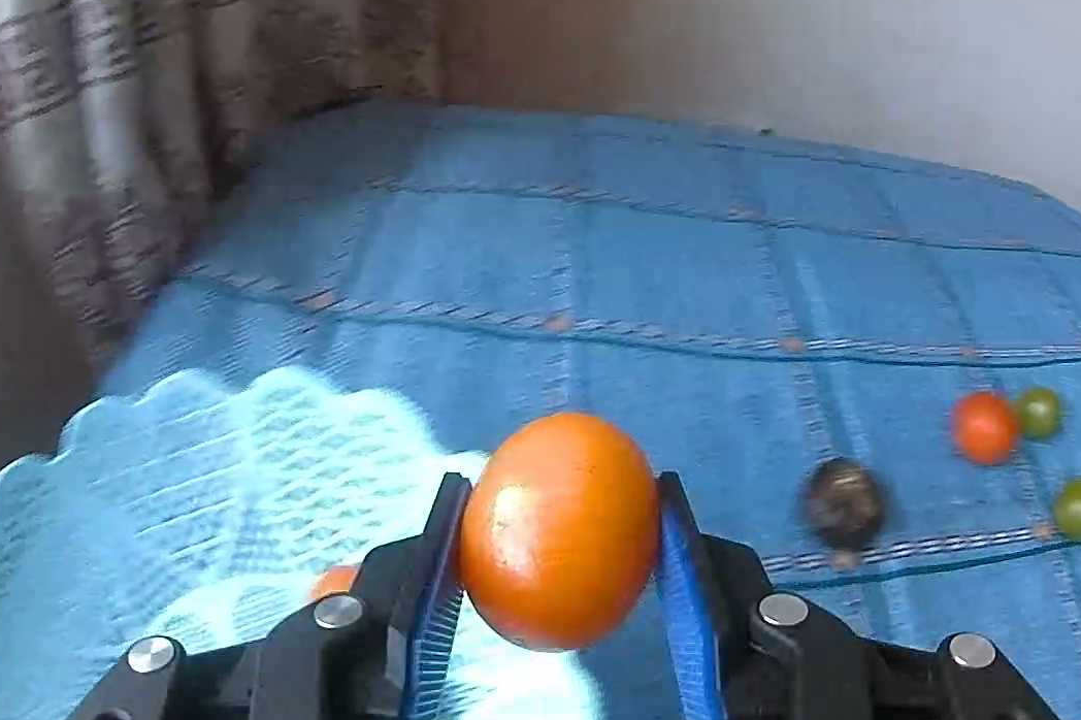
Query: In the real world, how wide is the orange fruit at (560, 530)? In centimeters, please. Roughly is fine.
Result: 3
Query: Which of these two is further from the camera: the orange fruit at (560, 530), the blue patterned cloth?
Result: blue patterned cloth
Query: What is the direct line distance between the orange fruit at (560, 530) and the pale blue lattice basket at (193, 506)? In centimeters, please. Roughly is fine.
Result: 18
